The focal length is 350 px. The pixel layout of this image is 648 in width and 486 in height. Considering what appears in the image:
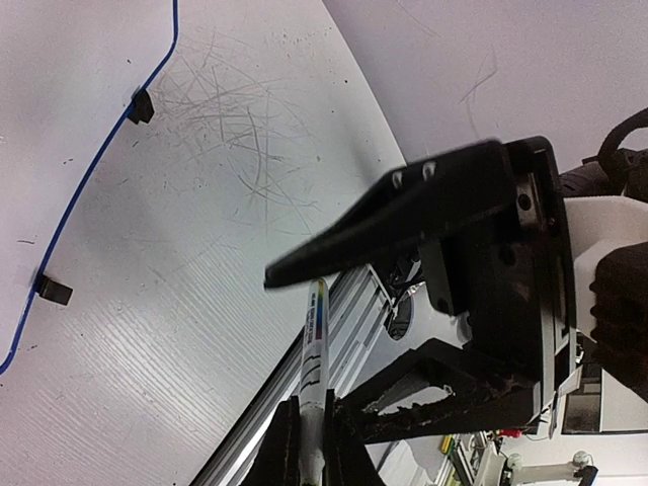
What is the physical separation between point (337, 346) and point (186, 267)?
209mm

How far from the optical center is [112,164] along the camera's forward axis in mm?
245

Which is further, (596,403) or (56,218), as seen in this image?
(596,403)

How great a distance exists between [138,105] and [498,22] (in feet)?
1.710

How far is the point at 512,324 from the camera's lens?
111mm

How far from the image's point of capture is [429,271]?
148 millimetres

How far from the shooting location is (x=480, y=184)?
9.1cm

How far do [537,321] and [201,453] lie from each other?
29.9cm

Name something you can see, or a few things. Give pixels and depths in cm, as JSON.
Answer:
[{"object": "white marker", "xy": [315, 333], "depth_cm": 13.3}, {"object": "white table", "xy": [253, 152], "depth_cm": 35.9}]

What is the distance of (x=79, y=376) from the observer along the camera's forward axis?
0.665ft

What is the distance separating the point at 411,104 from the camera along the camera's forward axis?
1.888 feet

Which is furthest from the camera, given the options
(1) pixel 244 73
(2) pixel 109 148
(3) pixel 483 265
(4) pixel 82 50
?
(1) pixel 244 73

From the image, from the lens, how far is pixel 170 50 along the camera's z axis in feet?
0.834

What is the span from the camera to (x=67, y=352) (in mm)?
199

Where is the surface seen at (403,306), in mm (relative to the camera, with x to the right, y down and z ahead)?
(139, 109, 524)

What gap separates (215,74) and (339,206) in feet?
0.758

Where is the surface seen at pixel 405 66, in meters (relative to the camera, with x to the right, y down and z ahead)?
(0.157, -0.297, 0.538)

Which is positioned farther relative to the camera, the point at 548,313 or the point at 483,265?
the point at 483,265
